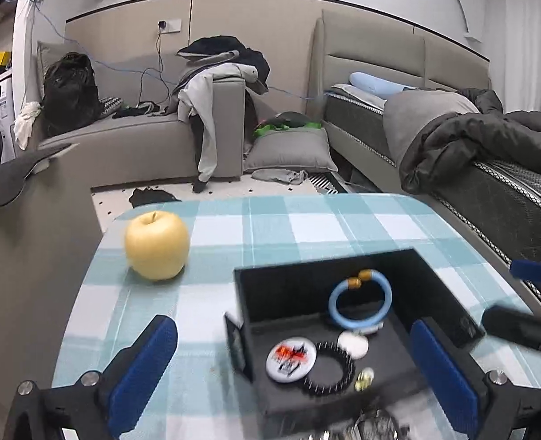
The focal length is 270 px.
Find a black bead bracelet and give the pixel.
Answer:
(330, 368)

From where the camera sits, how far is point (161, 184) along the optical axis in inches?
52.35

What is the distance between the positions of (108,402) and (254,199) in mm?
421

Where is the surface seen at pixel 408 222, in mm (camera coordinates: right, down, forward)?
(237, 1, 429)

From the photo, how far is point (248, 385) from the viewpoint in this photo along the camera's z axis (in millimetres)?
192

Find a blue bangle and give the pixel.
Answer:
(361, 303)

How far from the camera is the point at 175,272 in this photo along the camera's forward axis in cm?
28.2

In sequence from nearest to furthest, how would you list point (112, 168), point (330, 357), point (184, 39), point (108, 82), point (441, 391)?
point (441, 391)
point (330, 357)
point (112, 168)
point (108, 82)
point (184, 39)

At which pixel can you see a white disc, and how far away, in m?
[353,345], 0.221 m

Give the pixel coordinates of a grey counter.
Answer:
[3,243]

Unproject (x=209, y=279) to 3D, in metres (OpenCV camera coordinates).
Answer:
(-0.069, 0.066, 0.299)

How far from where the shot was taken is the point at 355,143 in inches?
51.17

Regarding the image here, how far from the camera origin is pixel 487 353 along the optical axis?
7.87 inches

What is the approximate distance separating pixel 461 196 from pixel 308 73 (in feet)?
4.851

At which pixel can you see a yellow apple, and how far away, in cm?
[156,245], 25.5 cm

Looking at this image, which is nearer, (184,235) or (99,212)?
(184,235)

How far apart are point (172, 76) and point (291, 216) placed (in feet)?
4.968

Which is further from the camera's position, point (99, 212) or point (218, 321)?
point (99, 212)

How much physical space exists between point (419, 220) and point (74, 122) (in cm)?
156.4

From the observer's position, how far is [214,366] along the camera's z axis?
8.09 inches

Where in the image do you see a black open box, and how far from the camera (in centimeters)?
(439,291), 20.0 centimeters

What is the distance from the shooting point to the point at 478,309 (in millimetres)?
256

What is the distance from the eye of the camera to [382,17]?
150.1cm
